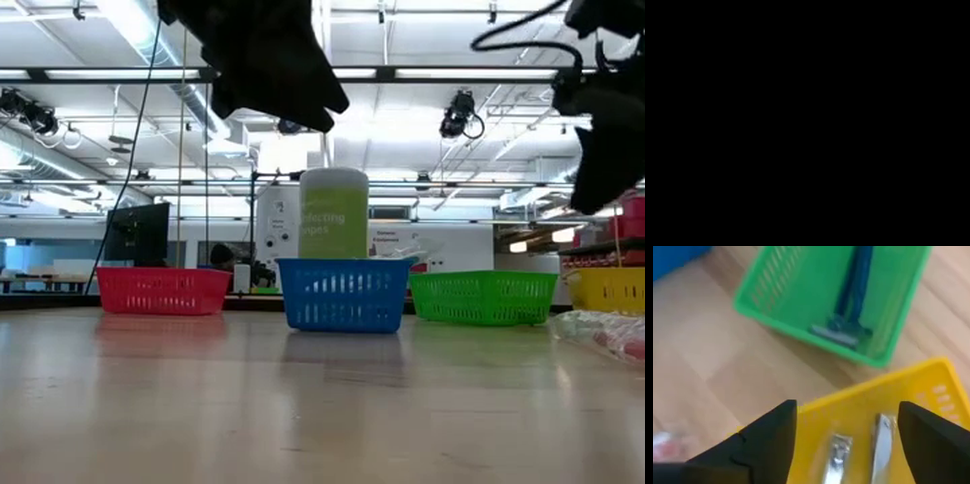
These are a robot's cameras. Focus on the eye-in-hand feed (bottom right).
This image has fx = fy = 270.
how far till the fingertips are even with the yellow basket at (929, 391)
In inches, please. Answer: 3 in
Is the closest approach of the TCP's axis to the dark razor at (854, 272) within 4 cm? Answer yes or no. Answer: no
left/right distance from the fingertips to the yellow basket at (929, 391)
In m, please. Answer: right by 0.06 m
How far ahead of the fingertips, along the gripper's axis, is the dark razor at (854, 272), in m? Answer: 0.16 m
